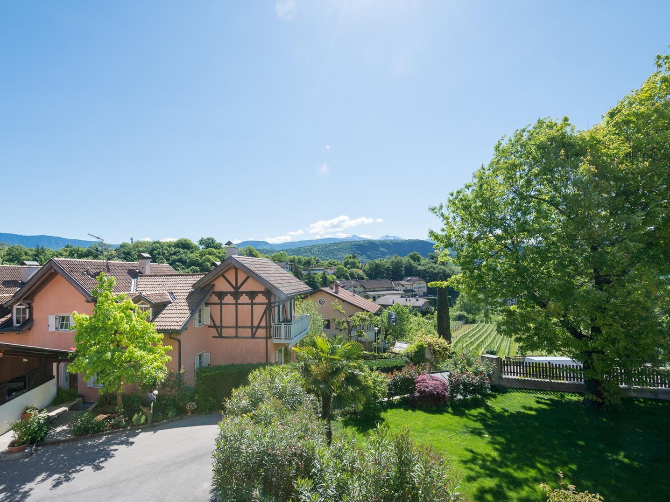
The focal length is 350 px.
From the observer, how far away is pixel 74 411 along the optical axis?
15.0 metres

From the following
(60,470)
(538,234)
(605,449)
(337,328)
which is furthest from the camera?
(337,328)

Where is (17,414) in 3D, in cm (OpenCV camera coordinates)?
(-1315, 675, 1288)

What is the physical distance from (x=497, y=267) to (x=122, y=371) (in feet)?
55.1

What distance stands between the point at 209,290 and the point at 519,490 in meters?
16.3

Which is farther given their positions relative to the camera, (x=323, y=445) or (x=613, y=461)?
(x=613, y=461)

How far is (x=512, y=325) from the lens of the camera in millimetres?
15278

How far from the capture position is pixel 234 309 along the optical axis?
19.7 m

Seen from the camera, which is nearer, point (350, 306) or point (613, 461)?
point (613, 461)

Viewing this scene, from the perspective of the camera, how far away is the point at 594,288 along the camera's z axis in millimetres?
13868

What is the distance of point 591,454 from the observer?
11.8 meters

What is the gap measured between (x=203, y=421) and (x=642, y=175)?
19.8 m

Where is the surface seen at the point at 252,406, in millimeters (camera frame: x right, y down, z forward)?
(-2274, 4195, 9049)

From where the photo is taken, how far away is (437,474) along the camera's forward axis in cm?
560

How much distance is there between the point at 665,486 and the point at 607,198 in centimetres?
939

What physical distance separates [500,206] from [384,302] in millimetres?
58097

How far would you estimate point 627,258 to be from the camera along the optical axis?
13.4 m

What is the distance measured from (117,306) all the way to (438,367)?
16.4 metres

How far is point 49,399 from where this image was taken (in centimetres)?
1549

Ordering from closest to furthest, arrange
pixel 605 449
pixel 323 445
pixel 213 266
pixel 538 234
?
pixel 323 445 → pixel 605 449 → pixel 538 234 → pixel 213 266

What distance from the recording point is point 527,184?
16370mm

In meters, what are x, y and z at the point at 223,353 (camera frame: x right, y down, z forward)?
(-6.58, 6.03, 19.55)

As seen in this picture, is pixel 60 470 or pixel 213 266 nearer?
pixel 60 470
